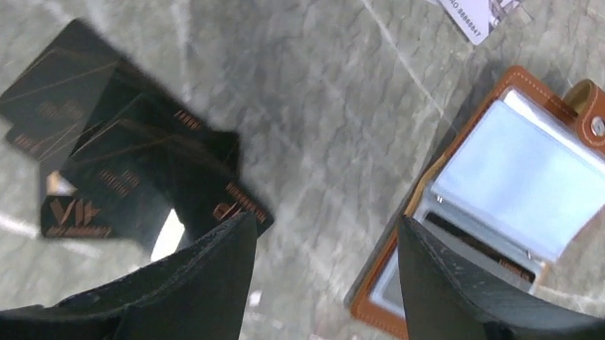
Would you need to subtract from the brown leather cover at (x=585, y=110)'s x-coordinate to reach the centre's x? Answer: yes
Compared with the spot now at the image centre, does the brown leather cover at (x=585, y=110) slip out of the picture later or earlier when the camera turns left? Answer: earlier
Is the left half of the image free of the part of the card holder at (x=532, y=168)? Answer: yes
